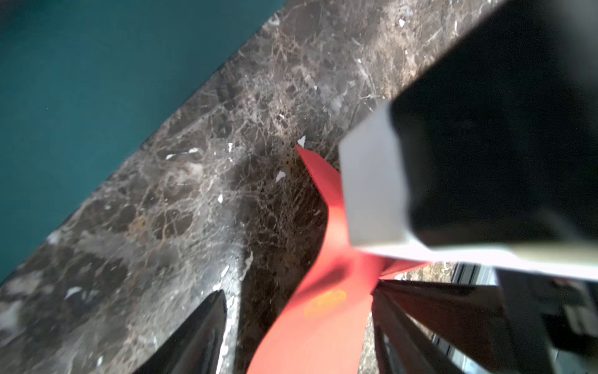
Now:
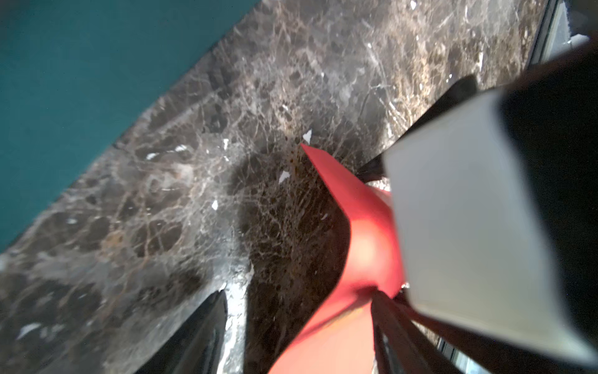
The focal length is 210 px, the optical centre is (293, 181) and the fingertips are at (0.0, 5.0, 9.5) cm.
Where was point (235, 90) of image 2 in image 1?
[238, 102]
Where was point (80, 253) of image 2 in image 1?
[113, 233]
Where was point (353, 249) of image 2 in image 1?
[330, 230]
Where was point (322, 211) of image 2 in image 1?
[315, 208]
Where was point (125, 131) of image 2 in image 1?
[150, 136]
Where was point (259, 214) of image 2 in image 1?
[258, 208]
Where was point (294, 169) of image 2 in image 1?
[289, 169]
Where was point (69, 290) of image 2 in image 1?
[104, 262]
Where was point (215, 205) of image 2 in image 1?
[221, 199]
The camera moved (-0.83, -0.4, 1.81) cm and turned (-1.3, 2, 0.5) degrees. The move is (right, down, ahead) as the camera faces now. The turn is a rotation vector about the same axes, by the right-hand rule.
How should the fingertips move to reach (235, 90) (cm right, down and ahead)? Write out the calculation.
Match in image 1: (238, 102)
Lens distortion: small
Corrected for the turn = (238, 102) rotated by (1.3, -2, -0.5) degrees = (229, 96)
Parallax in x = 229 − 235 = -6 px, too small to triangulate
Estimated depth ≈ 10.7 cm
Right of the camera ≈ -3.0 cm
Down from the camera ≈ -4.3 cm
Offset = (right, down, depth) − fingertips = (-3.0, -4.3, 10.7) − (0.0, 5.0, 9.5) = (-3.0, -9.3, 1.2) cm
Between the fingers? no
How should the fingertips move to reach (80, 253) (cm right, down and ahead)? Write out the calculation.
Match in image 1: (113, 233)
Lens distortion: small
Corrected for the turn = (113, 233) rotated by (1.3, -2, -0.5) degrees = (101, 231)
Parallax in y = 231 − 253 = -22 px
Pixels from centre = 231 − 181 = 50 px
Depth = (focal length × move down − pixels from centre × move ahead) ÷ parallax = (210 × (-0.4) − 50 × 1.81) ÷ (-22) = (-84 − 90.5) ÷ (-22) = -174.5 ÷ (-22) = 7.9 cm
Right of the camera = (x − centre x) × depth ÷ focal length = (80 − 293) × 7.9 ÷ 210 = -8.0 cm
Down from the camera = (y − centre y) × depth ÷ focal length = (253 − 181) × 7.9 ÷ 210 = 2.7 cm
Offset = (right, down, depth) − fingertips = (-8.0, 2.7, 7.9) − (0.0, 5.0, 9.5) = (-8.0, -2.3, -1.6) cm
Between the fingers? no
